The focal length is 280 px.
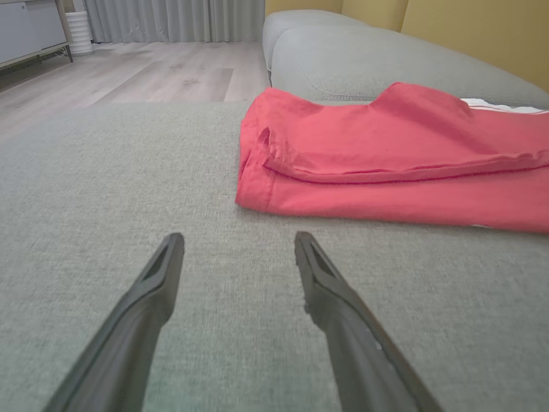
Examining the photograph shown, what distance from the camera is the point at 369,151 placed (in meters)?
0.243

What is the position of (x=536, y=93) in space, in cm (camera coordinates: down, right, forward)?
(-23.6, 54.8, 64.2)

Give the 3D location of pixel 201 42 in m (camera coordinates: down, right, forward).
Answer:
(-1.886, -0.847, 3.210)

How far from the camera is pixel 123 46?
2995 mm

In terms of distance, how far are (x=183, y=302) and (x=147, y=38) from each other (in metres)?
3.872

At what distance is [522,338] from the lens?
0.141 m

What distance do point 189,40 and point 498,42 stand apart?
3184 millimetres

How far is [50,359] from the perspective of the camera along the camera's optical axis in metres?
0.113

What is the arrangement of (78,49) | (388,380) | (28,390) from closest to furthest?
(388,380)
(28,390)
(78,49)

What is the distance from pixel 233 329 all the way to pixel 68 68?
283.1 cm

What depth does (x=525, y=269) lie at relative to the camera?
0.171 meters

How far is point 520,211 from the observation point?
19.4 cm

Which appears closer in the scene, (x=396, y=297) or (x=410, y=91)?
(x=396, y=297)

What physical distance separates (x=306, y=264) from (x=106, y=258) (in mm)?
126

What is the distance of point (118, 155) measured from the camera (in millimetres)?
245

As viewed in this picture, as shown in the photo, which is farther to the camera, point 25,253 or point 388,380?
point 25,253

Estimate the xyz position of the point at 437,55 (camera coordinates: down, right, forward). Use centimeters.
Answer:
(-39.8, 42.8, 80.0)

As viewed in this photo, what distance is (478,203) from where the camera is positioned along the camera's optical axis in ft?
0.641

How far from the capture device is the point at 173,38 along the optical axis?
10.417 feet

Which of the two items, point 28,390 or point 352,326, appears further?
point 28,390

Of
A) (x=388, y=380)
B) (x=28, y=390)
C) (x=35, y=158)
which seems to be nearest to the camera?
(x=388, y=380)

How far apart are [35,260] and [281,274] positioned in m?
0.148

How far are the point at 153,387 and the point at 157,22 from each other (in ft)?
12.686
